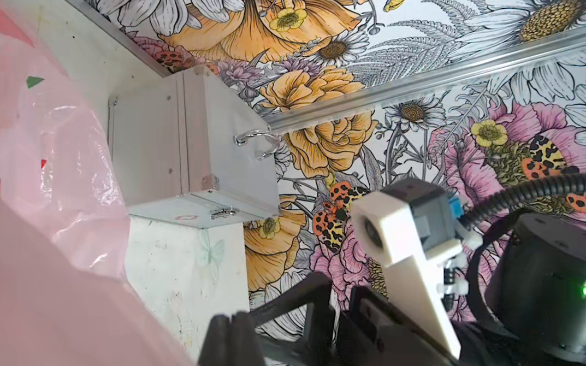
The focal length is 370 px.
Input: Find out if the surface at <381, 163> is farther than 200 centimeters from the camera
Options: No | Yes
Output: No
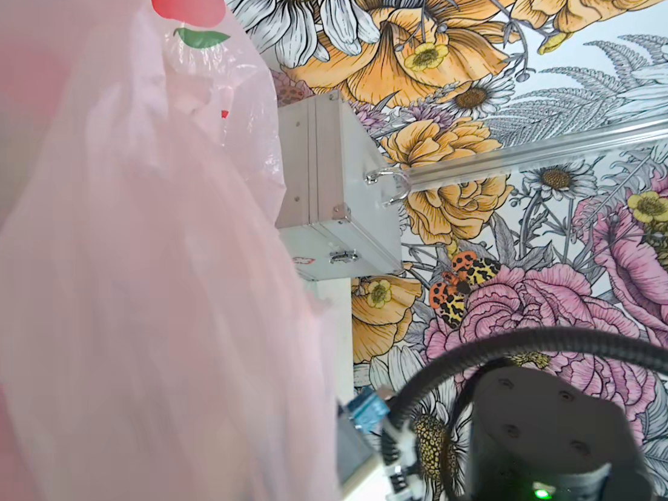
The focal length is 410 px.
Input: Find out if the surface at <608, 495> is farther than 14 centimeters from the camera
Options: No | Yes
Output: Yes
